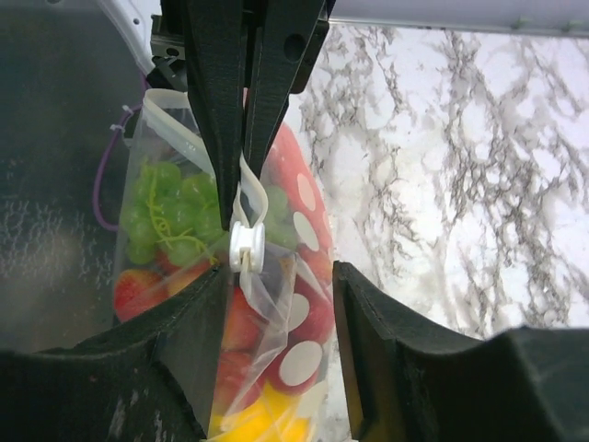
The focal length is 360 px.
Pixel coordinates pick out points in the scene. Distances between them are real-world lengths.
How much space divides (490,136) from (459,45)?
18.8 centimetres

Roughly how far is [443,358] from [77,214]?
0.52 m

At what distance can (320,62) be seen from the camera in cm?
58.9

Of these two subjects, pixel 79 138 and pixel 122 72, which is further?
pixel 122 72

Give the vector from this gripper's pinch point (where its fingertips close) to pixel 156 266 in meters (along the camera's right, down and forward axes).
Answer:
(-0.075, 0.005, 0.058)

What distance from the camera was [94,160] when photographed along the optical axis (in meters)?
0.49

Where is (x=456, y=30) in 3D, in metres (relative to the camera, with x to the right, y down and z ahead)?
(0.286, -0.346, 0.640)

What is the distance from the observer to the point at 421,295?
0.47 meters

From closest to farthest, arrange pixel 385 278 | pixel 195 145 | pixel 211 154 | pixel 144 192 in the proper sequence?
1. pixel 211 154
2. pixel 195 145
3. pixel 144 192
4. pixel 385 278

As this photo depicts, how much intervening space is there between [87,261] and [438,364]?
0.49 meters

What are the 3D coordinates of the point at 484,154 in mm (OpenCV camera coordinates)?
(287, -107, 550)

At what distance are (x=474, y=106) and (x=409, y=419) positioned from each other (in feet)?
2.05

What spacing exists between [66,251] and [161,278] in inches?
12.76

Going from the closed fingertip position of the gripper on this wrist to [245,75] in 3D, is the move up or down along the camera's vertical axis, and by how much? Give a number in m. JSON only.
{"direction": "up", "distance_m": 0.075}

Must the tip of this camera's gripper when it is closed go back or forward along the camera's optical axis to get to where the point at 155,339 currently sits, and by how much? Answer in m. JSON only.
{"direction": "back", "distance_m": 0.075}

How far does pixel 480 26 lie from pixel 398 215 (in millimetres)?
432

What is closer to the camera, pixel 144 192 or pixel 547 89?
pixel 144 192

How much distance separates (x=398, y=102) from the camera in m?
0.57

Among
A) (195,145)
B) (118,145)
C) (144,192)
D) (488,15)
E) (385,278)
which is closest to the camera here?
(195,145)

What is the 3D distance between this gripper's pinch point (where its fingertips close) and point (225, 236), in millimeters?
59

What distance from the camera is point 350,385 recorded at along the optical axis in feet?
0.37

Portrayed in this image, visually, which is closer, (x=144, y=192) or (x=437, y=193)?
(x=144, y=192)

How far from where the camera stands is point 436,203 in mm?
514

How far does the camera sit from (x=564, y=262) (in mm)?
496

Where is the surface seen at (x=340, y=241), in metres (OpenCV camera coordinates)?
(0.058, 0.024, 0.483)

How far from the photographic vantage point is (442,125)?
0.56 meters

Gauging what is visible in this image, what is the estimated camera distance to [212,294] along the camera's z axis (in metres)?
0.12
